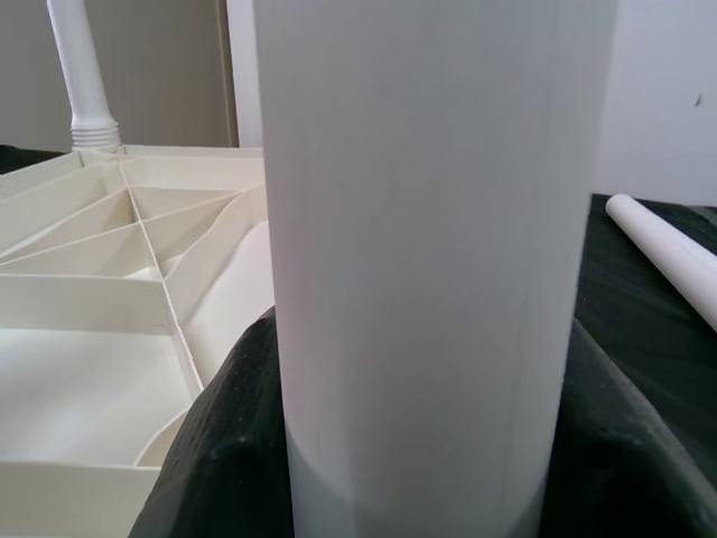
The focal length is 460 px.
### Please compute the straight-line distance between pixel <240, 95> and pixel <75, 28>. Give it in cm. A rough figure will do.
17 cm

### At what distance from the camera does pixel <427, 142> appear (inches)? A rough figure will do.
2 in

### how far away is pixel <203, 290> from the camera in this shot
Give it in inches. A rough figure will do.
12 in

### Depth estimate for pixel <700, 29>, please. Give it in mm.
398 mm

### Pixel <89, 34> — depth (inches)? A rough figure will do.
19 in

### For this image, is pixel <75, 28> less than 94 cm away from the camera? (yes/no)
yes

